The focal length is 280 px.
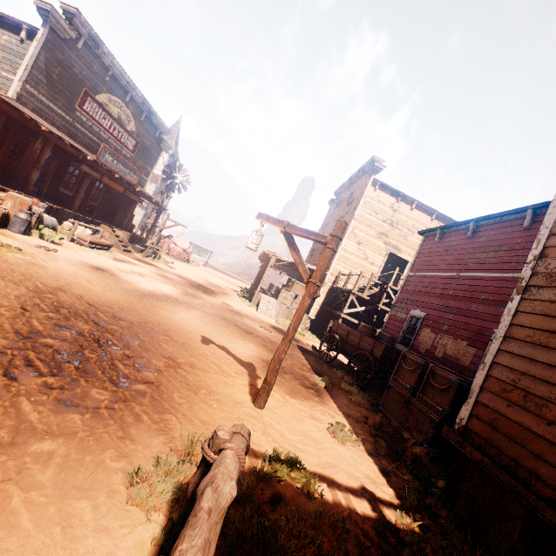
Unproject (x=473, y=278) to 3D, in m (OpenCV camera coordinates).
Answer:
(6.51, 0.02, 9.28)

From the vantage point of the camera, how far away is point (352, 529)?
9.33 feet

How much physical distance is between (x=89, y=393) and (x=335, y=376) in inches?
302

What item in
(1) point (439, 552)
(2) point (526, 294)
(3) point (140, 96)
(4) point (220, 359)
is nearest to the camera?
(1) point (439, 552)

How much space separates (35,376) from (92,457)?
4.36ft

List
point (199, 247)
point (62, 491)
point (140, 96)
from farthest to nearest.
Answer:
point (199, 247), point (140, 96), point (62, 491)

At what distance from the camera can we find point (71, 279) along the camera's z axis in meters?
6.78

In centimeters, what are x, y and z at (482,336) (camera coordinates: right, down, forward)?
(590, 170, 804)

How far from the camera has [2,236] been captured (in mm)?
7699

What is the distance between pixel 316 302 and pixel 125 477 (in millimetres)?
16763

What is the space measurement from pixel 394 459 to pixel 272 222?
4674 millimetres

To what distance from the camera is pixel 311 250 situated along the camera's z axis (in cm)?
2786

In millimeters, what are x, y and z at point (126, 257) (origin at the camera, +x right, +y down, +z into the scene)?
(-7717, -1042, 14245)

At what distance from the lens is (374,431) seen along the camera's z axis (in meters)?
5.04

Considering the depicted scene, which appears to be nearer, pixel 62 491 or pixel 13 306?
pixel 62 491

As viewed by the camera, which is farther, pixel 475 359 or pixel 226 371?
pixel 475 359

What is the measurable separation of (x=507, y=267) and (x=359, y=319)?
35.9 ft

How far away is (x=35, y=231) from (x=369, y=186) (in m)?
17.8

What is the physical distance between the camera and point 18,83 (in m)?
11.1

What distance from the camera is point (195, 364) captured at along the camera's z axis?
5.16 m

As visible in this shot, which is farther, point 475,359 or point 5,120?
point 5,120

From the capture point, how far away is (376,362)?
9.11m

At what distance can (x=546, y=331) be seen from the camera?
377cm
